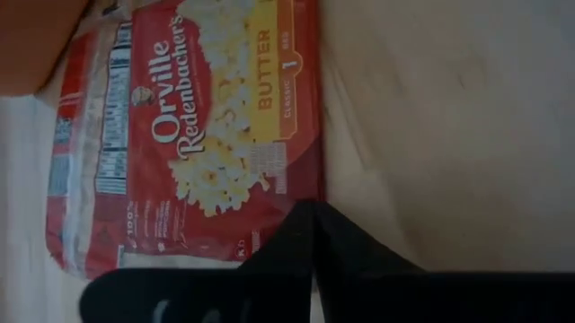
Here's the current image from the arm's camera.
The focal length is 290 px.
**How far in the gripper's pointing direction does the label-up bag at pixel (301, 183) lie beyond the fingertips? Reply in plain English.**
The label-up bag at pixel (301, 183): 7 millimeters.

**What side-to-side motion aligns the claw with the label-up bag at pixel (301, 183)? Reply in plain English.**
Should be 6 millimeters left.

